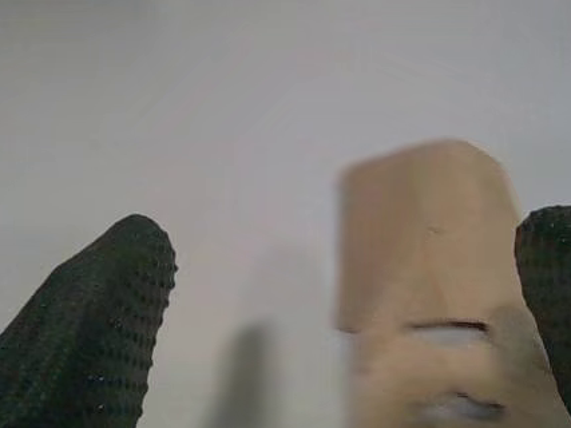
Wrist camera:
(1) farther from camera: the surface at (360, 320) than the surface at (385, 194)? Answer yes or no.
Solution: no
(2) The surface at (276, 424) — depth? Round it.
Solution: roughly 14 centimetres
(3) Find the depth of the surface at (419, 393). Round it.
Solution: roughly 13 centimetres
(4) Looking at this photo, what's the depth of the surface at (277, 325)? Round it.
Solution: roughly 16 centimetres
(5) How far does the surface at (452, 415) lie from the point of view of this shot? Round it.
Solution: roughly 13 centimetres
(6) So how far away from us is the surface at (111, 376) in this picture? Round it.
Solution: roughly 7 centimetres
